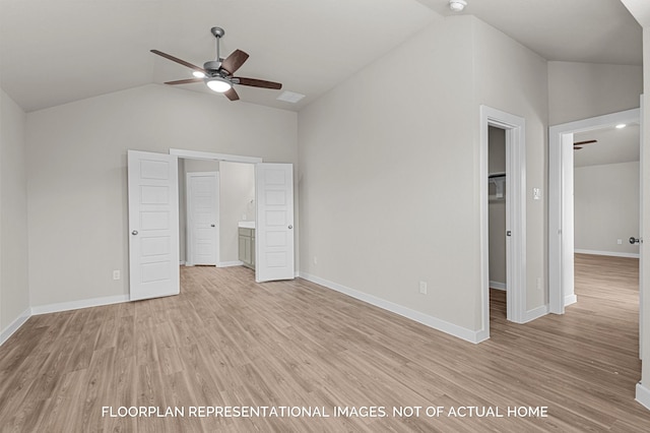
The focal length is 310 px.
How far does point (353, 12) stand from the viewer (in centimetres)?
297

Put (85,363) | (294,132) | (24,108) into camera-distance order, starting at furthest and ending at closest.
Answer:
1. (294,132)
2. (24,108)
3. (85,363)

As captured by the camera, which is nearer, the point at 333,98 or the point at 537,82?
the point at 537,82

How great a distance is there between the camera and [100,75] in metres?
3.63

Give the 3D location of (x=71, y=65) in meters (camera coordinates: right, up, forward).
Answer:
(-2.57, 1.53, 3.15)

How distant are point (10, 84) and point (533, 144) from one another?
18.0 feet

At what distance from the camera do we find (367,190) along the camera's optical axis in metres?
4.18

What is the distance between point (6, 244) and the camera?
3.21 meters

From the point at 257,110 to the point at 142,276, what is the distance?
3280 millimetres

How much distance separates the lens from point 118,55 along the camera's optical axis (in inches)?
131

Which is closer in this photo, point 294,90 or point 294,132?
point 294,90

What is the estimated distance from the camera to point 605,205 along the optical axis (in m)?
8.34

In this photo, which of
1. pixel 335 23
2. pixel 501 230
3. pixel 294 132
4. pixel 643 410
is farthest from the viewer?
pixel 294 132

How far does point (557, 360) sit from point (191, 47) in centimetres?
469

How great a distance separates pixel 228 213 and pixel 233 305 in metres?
3.57

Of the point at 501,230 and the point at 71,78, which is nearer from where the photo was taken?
the point at 71,78

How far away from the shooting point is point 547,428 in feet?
5.69

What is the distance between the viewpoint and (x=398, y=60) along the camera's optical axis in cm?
362

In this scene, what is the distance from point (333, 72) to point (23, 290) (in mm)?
4705

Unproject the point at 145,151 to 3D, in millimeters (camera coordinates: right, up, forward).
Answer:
(-2594, 933, 4500)

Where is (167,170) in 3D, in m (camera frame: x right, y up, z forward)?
(-2.33, 0.68, 4.59)

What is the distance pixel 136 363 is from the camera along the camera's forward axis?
2.57m

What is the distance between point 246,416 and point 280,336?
1192mm
